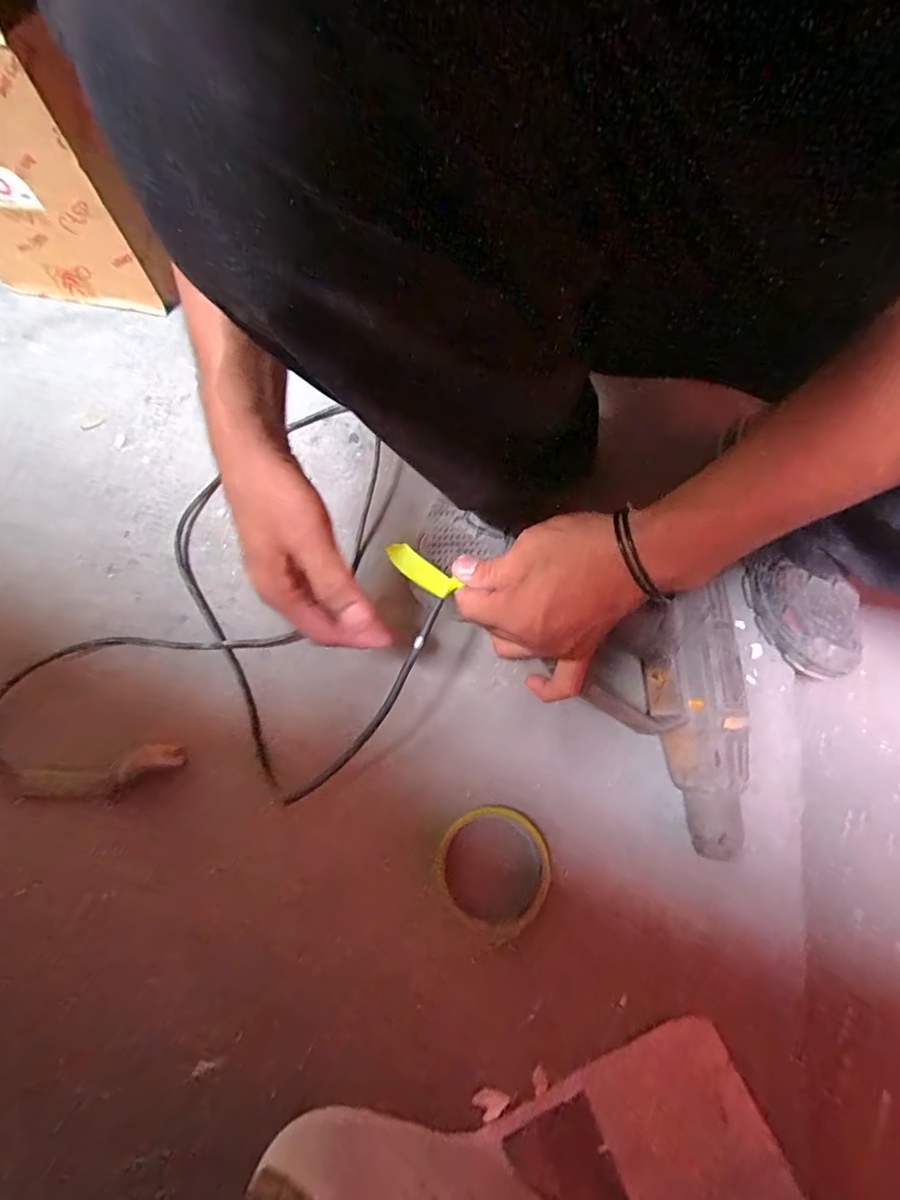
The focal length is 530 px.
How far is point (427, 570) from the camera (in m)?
0.373
